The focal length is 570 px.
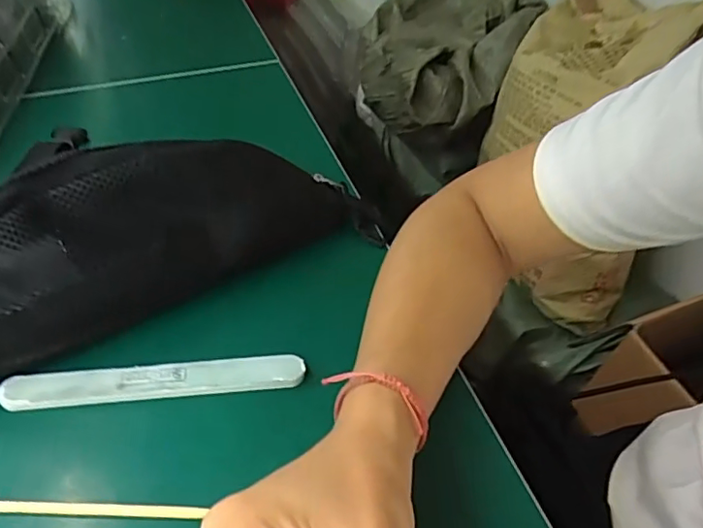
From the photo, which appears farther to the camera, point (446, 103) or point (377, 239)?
point (446, 103)

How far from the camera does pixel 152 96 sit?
0.626m

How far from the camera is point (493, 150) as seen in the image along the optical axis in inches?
43.76

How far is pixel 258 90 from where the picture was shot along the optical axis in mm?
668

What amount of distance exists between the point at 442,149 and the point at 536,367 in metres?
0.493

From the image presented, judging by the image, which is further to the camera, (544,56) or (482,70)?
(482,70)

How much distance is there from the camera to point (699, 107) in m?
0.257

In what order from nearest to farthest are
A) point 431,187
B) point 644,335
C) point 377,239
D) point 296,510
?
point 296,510
point 377,239
point 644,335
point 431,187

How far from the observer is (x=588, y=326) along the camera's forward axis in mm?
1090

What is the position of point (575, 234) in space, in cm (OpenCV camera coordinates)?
(12.2, -1.6, 32.6)

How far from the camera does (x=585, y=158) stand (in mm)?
306

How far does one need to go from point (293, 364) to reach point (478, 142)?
96.7 centimetres

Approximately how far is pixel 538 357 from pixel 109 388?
2.956 feet

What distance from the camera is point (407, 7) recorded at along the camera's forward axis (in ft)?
4.400

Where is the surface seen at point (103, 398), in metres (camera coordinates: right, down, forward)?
(-0.143, 0.078, 0.316)

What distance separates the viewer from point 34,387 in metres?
0.312

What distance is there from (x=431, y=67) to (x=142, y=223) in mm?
927

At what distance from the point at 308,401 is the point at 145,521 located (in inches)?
4.22

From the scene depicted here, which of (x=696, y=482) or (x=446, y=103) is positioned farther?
(x=446, y=103)

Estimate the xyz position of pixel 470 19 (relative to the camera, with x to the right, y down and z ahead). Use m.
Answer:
(0.267, -0.553, 1.345)

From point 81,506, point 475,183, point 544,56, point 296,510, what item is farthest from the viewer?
point 544,56

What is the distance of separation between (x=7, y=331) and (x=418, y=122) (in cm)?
102.1

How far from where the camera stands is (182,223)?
0.364 metres
